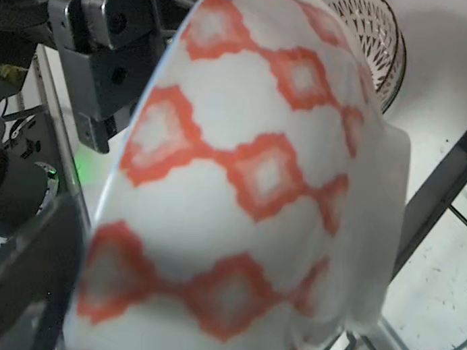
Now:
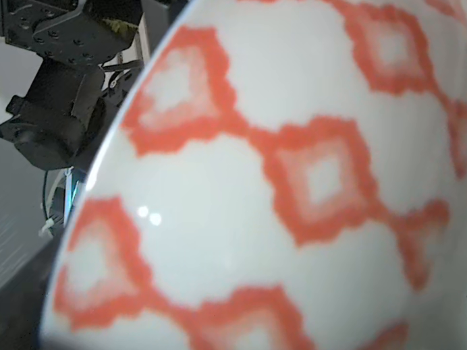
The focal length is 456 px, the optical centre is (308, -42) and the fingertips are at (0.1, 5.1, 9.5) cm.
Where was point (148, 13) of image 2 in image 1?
[68, 62]
